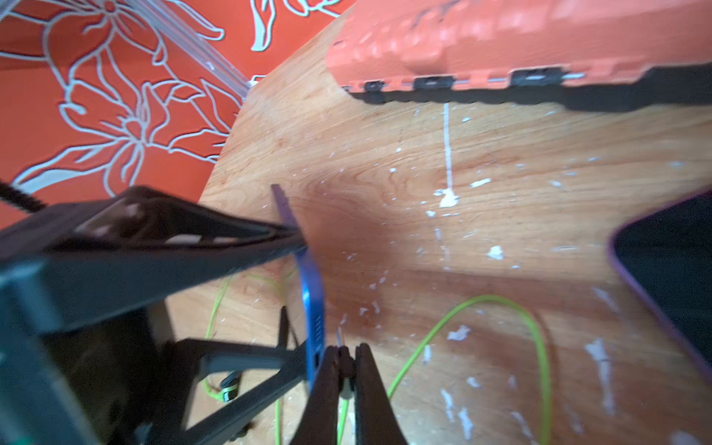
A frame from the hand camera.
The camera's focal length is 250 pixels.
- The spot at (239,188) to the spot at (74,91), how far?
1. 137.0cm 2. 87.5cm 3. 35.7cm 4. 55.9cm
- 3
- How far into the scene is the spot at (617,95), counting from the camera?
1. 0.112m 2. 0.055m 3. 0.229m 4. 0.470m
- 1
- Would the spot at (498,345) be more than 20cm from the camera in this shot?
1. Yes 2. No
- 2
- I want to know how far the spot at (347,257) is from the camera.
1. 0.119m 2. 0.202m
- 2
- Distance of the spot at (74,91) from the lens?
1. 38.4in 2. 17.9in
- 2
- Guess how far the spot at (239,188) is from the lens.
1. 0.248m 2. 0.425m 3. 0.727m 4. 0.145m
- 2
